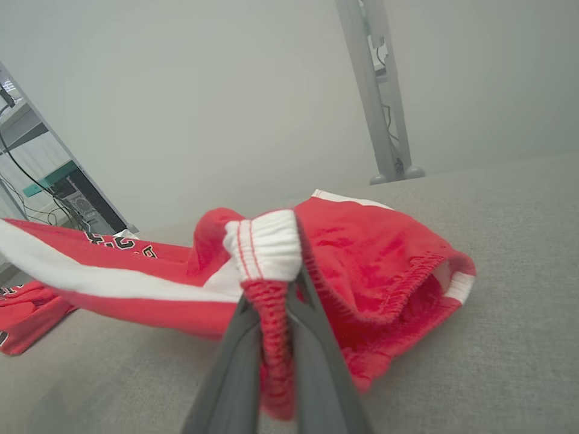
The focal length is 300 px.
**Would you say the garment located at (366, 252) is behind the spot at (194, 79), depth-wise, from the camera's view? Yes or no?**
no

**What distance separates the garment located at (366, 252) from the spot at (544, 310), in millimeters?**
114 mm

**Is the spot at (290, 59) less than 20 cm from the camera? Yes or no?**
no

